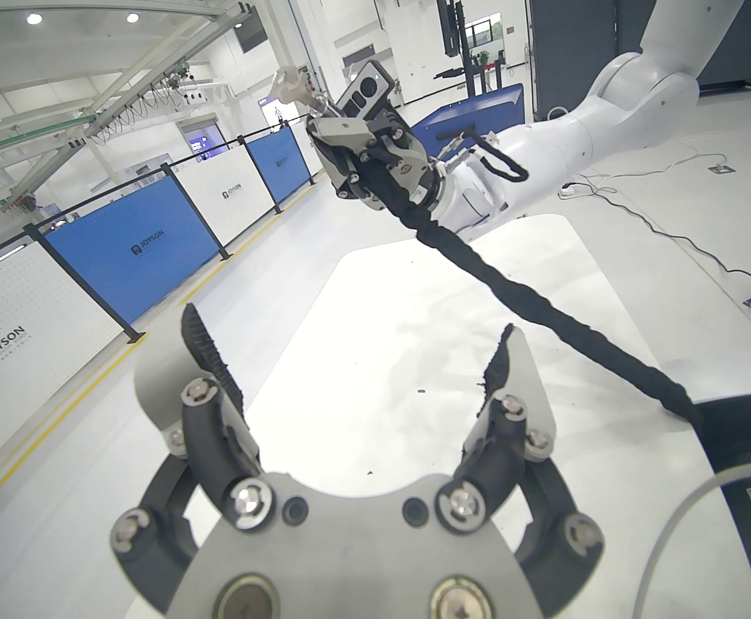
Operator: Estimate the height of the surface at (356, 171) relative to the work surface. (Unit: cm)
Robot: 30.3
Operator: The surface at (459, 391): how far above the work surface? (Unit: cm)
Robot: 0.0
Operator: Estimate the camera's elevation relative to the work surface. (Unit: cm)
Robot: 34.6
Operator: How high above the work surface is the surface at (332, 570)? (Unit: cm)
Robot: 28.6
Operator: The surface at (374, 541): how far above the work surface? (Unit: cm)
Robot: 28.3
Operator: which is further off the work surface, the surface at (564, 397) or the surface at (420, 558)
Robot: surface at (420, 558)
